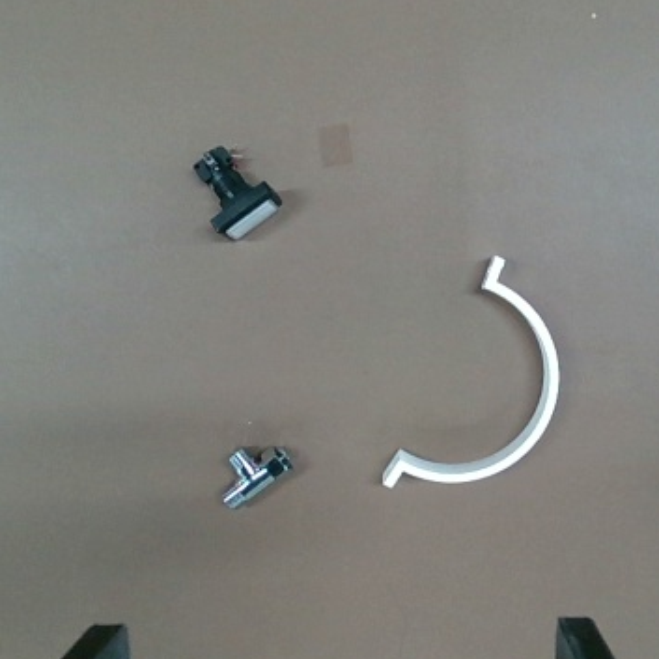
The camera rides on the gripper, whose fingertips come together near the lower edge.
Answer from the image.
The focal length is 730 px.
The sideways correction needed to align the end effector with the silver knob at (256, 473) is 3.8 in left.
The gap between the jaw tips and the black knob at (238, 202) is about 16.6 in.
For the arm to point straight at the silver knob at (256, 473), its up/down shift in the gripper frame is 2.2 in down.
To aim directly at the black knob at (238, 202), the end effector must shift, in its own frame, up.
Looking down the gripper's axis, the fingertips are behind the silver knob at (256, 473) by 15.4 in.
